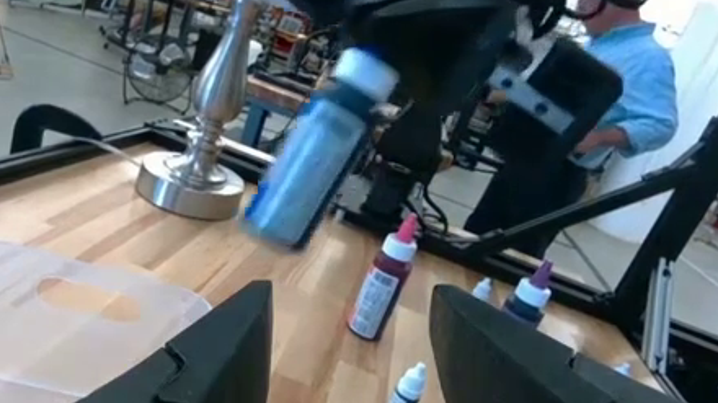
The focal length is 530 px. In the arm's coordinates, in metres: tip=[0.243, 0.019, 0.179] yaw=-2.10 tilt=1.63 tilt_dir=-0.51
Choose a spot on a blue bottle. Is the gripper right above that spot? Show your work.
Blue bottle: pixel (310, 165)
Spot straight below the gripper: below the picture
Offset right in the picture ≈ -0.012 m
Offset up in the picture ≈ 0.134 m
Picture right, in the arm's axes = (cos(yaw), sin(yaw)) = (cos(-2.10), sin(-2.10)) = (-0.505, -0.863)
Picture up, in the arm's axes = (-sin(yaw), cos(yaw)) = (0.863, -0.505)
Move = offset right × picture right + offset up × picture up = -0.012 × (-0.505, -0.863) + 0.134 × (0.863, -0.505) = (0.122, -0.057) m
Target = tip + move = (0.243, 0.019) + (0.122, -0.057) = (0.365, -0.038) m
Length of the move = √(0.122² + (-0.057)²) = 0.135 m
Lined up (within 0.02 m)? 0.135 ≥ 0.02, so no
